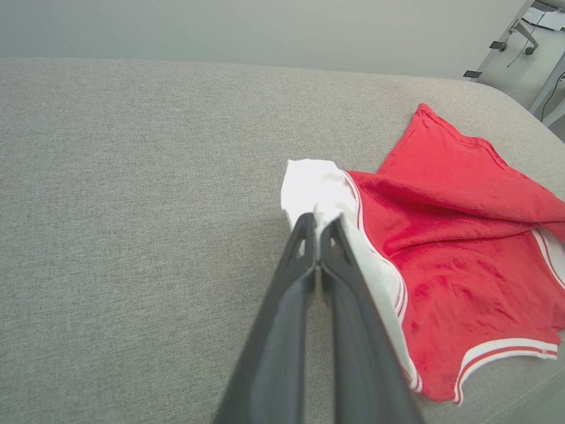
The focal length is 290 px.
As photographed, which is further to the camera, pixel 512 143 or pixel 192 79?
pixel 512 143

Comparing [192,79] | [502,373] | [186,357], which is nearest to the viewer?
[186,357]

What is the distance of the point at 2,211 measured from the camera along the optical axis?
22.3 cm

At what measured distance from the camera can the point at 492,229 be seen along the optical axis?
0.279 m

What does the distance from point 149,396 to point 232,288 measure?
81 millimetres

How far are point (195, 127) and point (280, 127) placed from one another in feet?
0.301

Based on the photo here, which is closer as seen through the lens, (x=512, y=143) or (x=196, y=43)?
(x=512, y=143)

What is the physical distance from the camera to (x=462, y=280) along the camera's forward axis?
0.252 metres

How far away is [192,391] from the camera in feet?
0.613

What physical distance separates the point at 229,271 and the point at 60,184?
6.14 inches

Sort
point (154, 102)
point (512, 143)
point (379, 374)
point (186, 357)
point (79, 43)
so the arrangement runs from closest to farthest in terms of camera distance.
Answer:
point (379, 374)
point (186, 357)
point (154, 102)
point (512, 143)
point (79, 43)

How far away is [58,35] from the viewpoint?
529 millimetres

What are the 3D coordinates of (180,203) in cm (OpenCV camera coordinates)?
(-8.6, -0.8, 25.0)

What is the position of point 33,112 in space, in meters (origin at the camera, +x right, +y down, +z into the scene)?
(-0.240, -0.096, 0.284)

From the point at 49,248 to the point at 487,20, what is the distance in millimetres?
970

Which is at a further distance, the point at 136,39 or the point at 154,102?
the point at 136,39

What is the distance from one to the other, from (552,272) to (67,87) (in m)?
0.566

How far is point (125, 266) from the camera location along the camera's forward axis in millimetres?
215

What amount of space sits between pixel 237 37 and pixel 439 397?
26.40 inches

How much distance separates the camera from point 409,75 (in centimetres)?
75.8

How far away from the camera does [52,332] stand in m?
0.188

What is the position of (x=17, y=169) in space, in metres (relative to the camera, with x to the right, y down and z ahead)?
(-0.217, -0.035, 0.244)

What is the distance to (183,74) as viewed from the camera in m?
0.366
